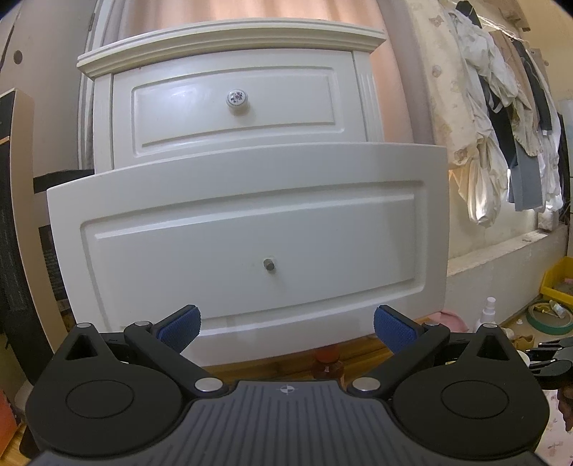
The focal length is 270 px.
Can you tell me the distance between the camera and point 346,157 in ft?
0.69

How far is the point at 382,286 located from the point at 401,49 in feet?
3.45

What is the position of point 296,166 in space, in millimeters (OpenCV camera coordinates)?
(8, -60, 205)

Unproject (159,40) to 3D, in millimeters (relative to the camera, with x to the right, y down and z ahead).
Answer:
(-184, -292, 273)

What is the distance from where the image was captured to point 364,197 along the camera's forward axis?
0.735 feet

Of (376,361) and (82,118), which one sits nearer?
(376,361)

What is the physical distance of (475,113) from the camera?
2.633 feet

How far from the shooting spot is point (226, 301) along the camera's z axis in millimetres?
216

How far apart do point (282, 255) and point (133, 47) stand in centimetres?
37.4

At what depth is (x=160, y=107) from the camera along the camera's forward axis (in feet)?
1.07

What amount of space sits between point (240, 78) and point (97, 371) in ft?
1.31

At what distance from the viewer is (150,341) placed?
0.08m

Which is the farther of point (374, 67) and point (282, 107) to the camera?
point (374, 67)

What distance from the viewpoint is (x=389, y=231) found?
234 mm

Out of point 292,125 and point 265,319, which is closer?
point 265,319

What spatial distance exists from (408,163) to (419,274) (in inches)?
4.45

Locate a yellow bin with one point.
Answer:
(559,283)

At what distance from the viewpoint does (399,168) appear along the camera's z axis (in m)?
0.22
